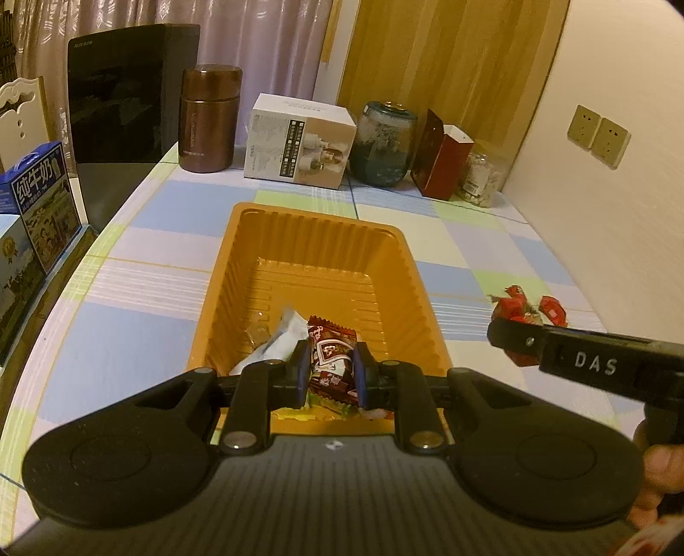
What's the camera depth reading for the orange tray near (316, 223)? 388 mm
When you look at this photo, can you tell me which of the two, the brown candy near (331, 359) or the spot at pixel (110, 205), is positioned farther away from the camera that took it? The spot at pixel (110, 205)
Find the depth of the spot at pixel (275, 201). 517 mm
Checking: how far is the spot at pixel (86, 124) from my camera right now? 609 mm
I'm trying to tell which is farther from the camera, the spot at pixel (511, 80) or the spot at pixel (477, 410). The spot at pixel (511, 80)
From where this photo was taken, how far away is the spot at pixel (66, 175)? 617 mm
